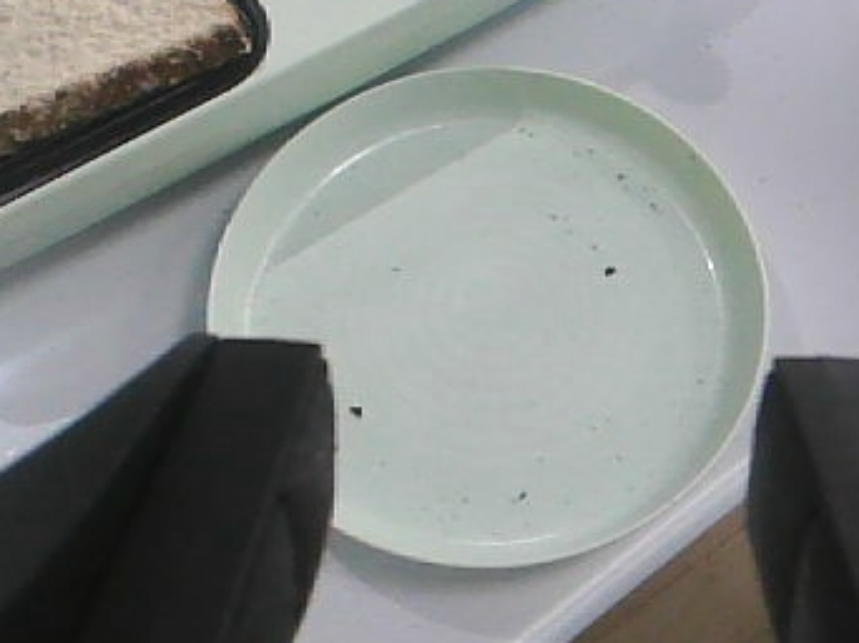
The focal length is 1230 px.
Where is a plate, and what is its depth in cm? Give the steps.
Pixel: (521, 270)
Edge pixels: (366, 94), (637, 525)
Apparent size = √((637 − 366)² + (525 − 94)²) = 509 px
Real size ≈ 18.0 cm
Distance = focal length × real size ÷ apparent size = 1230 × 18.0 ÷ 509 = 43.5 cm
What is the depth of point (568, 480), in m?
0.391
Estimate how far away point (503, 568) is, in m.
0.382
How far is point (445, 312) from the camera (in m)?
0.422
